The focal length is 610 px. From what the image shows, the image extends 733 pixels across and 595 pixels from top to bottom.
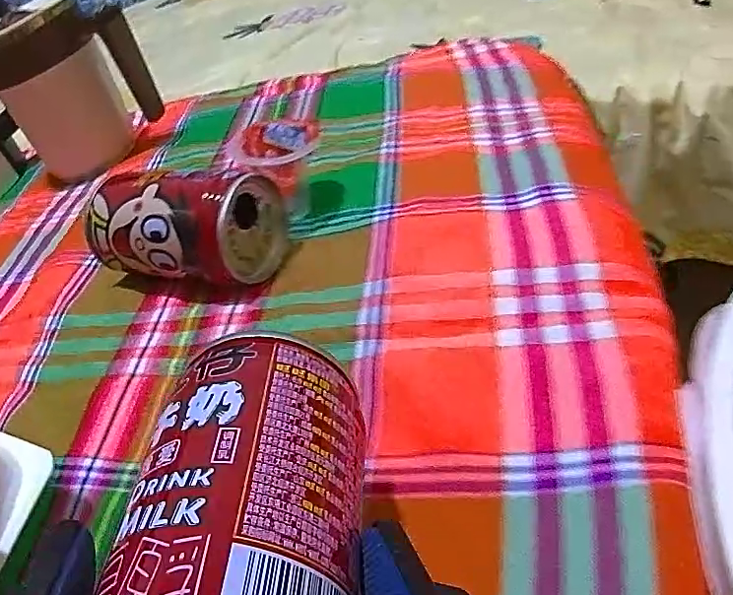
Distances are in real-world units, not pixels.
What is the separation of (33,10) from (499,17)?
22.35 inches

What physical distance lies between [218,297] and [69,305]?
0.087 m

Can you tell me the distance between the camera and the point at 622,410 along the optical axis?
0.176 metres

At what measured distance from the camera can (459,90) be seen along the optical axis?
369mm

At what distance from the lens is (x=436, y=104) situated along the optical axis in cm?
35.8

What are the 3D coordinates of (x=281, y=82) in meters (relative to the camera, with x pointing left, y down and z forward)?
(0.060, -0.171, 0.458)

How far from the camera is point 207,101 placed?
0.453 metres

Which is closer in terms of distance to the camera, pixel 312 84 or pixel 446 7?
pixel 312 84

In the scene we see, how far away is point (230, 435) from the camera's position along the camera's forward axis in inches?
4.51

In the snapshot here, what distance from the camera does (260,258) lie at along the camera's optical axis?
0.855 ft

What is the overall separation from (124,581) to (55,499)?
0.127 meters

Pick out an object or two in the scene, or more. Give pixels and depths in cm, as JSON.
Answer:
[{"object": "small red-lidded cup", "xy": [277, 140], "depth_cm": 28.2}, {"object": "red milk can", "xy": [245, 521], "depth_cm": 9.9}, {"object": "yellow sheet", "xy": [632, 25], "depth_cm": 62.2}, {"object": "white trash bin", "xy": [728, 521], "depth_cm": 13.9}]

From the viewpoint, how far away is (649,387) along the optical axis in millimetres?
182

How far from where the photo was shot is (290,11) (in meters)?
0.944

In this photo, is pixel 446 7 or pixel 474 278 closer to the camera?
pixel 474 278

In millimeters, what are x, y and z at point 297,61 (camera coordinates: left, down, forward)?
(74, -298, 723)

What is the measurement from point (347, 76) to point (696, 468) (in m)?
0.348

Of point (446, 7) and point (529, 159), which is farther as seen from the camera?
point (446, 7)
